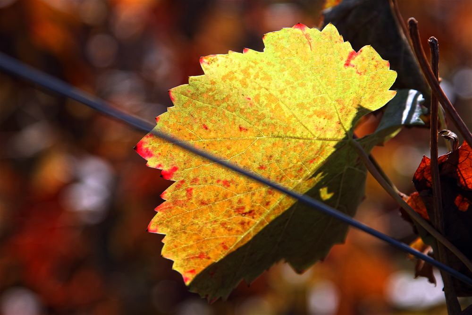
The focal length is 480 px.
Prompt: Hey, how wide's the yellow and green leaf at pixel column 272, row 143, in inches? Leave out the unit.
Response: 4.3

Prompt: Camera-to-yellow and green leaf at pixel column 272, row 143 range, in inches? Leave out the unit.
Response: 7.3

